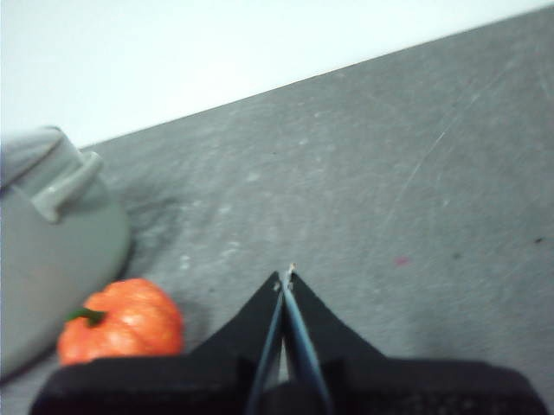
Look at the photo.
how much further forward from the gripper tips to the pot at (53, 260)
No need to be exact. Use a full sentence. The forward offset of the pot at (53, 260) from the gripper's fingertips along the approach axis is 6 inches.
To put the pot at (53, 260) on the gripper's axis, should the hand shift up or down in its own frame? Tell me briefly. The gripper should go down.
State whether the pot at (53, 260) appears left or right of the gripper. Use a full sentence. Relative to my fingers, the pot at (53, 260) is on my left.
